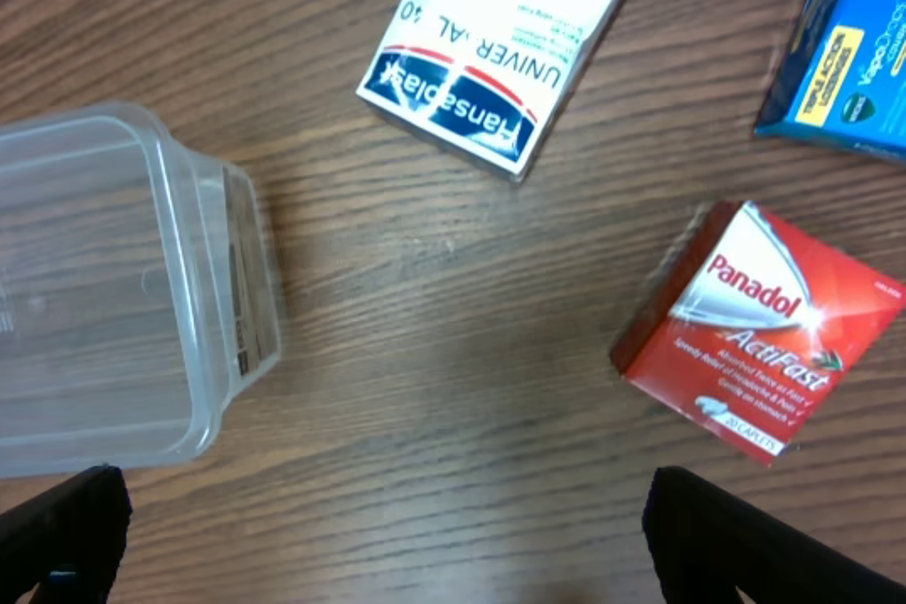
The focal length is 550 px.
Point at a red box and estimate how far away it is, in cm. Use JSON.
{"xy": [767, 315], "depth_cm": 21.6}
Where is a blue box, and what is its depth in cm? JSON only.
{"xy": [846, 93], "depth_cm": 20.3}
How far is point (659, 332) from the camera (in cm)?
22.6
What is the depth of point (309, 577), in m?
0.31
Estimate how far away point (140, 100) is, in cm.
29.5
